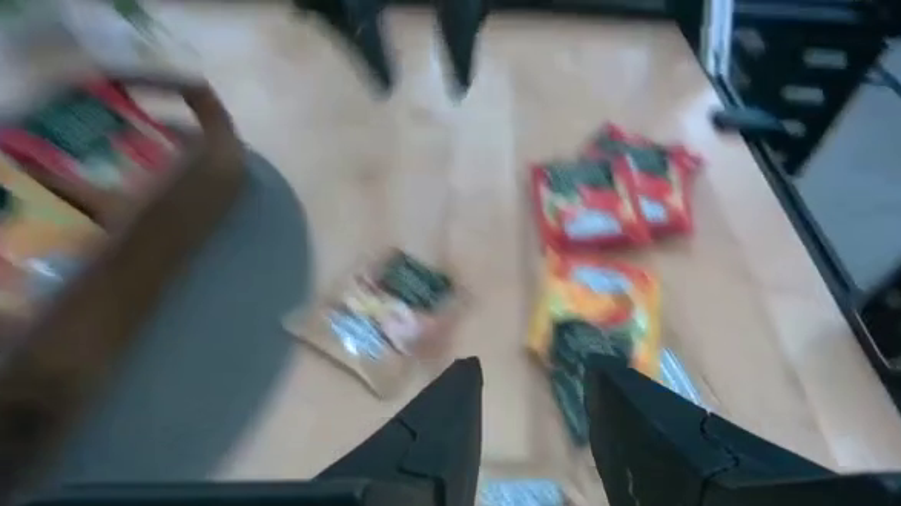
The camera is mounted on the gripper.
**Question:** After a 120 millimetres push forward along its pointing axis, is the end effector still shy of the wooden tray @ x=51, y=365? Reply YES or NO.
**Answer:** NO

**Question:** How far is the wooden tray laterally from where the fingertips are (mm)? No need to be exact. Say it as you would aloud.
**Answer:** one hundred eighty-six millimetres to the left

